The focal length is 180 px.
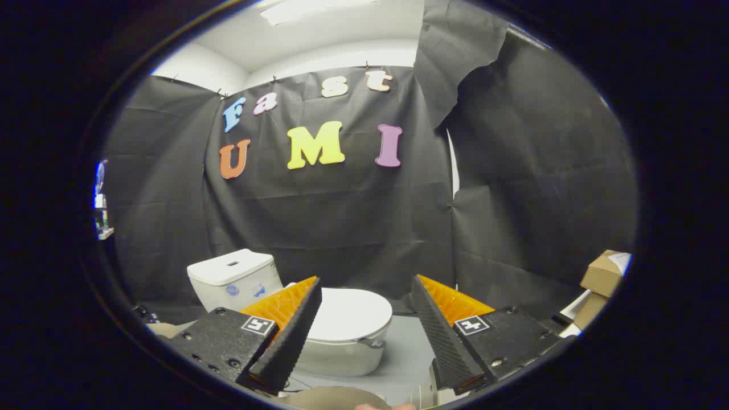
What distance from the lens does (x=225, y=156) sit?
106.1 centimetres

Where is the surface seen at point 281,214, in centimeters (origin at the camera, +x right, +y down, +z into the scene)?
(-59.1, 5.9, 113.3)

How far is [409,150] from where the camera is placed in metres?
1.060

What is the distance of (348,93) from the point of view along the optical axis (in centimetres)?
106.4

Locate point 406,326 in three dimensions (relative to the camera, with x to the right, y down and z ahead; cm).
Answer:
(22.8, 83.7, 88.0)

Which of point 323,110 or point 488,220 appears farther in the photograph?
point 323,110

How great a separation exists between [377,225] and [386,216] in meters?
0.081

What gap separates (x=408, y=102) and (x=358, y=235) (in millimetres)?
1068

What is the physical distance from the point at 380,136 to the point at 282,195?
77.3cm

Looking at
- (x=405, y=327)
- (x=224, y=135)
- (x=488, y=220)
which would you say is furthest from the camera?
(x=224, y=135)

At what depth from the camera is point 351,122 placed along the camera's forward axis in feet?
3.478

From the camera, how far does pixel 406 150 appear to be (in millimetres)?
1067

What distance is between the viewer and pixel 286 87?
104.8 centimetres

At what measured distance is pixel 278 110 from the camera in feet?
3.496

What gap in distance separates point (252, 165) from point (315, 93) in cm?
77.4

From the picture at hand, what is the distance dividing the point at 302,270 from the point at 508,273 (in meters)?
1.222

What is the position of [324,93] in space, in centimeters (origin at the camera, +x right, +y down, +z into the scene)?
(-32.6, -94.8, 105.5)

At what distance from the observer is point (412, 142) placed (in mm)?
1049

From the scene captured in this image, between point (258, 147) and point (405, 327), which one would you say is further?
point (258, 147)

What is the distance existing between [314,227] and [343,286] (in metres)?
0.518

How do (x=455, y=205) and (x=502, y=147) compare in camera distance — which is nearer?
(x=502, y=147)

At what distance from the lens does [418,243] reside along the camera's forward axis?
1.076 m

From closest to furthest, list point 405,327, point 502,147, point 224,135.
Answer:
point 502,147 → point 405,327 → point 224,135
